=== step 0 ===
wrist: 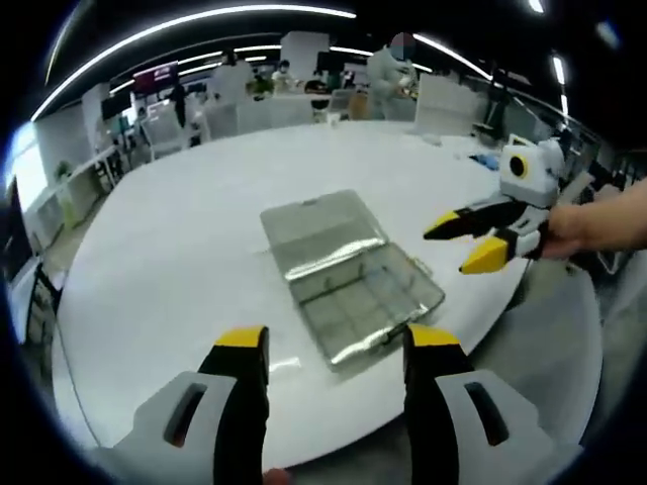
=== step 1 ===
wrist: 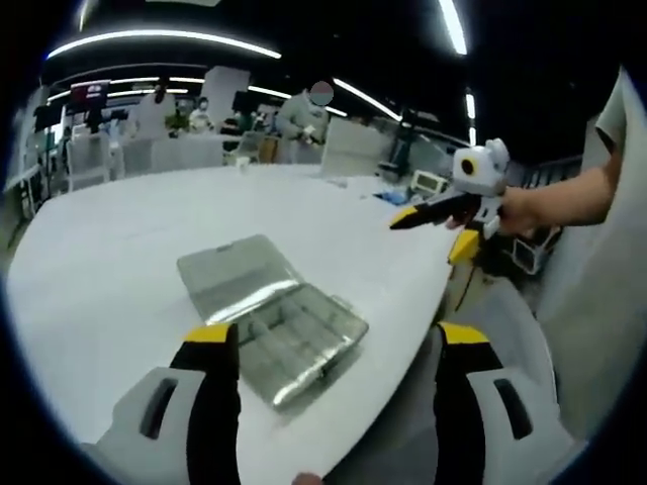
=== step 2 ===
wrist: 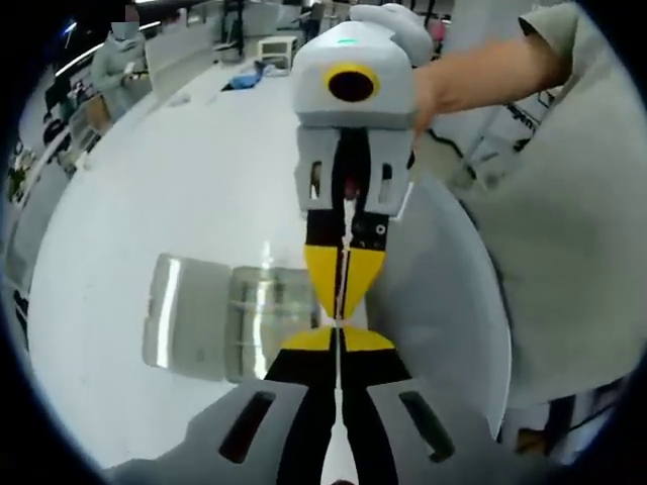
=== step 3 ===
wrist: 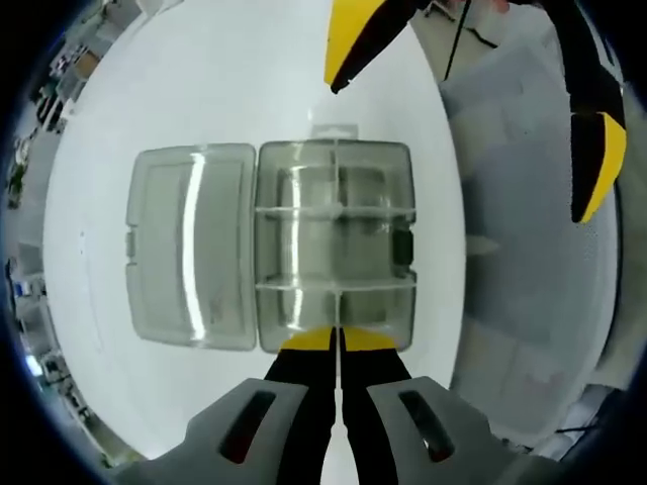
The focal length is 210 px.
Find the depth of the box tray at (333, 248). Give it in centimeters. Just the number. 19.2
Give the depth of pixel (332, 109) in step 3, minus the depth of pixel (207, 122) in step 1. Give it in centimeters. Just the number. -257.4
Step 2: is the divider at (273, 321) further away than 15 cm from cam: Yes
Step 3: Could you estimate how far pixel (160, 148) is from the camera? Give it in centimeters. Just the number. 19.5
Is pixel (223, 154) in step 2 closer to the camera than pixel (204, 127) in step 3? No
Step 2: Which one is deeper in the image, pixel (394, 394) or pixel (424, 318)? pixel (424, 318)
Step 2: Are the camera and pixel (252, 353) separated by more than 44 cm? No
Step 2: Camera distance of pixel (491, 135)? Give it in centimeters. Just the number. 112.4
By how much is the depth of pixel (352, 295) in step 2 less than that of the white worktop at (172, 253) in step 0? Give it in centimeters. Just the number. 20.8
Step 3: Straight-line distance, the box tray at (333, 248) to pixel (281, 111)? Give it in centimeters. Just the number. 15.5
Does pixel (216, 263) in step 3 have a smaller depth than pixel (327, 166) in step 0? Yes
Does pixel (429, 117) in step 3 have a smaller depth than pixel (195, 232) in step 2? Yes
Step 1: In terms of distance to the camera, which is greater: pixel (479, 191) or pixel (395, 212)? pixel (395, 212)
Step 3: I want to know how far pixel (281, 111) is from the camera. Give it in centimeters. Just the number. 20.0
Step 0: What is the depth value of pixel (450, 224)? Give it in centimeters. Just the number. 21.8
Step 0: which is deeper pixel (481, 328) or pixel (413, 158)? pixel (413, 158)
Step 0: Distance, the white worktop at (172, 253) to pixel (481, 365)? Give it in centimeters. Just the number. 54.9
